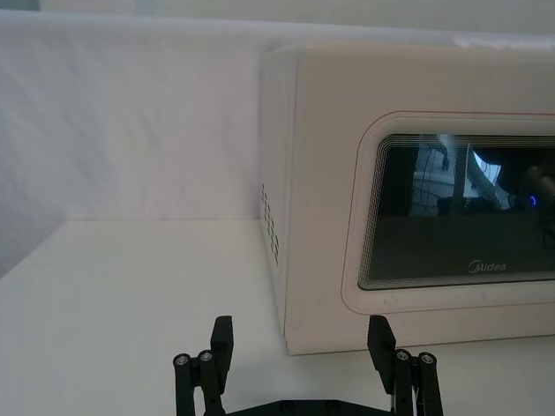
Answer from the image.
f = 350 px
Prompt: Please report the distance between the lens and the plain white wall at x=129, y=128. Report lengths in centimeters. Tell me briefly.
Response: Roughly 49.8 centimeters.

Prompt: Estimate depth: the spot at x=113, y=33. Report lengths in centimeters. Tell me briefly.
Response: Depth: 44.9 centimeters.

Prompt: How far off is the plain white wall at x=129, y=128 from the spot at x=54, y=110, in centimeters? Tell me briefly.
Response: Looks like 9.9 centimeters.

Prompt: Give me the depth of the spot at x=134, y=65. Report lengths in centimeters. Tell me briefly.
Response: Close to 46.6 centimeters.

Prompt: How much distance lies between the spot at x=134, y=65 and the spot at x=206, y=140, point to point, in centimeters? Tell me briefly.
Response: Roughly 13.6 centimeters in a straight line.

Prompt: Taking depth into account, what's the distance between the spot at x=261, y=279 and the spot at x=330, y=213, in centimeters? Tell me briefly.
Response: It's about 20.7 centimeters.

